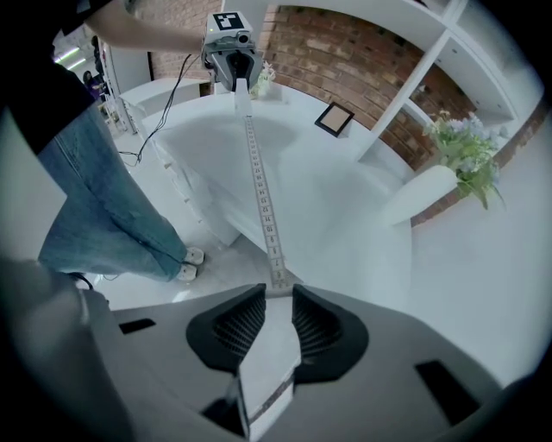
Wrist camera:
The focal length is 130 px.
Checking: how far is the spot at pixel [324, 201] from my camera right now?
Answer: 26.8 cm
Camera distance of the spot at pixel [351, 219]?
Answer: 26.3 cm
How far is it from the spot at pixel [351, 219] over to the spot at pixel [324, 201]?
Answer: 7.2 cm
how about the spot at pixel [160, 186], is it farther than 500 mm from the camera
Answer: Yep
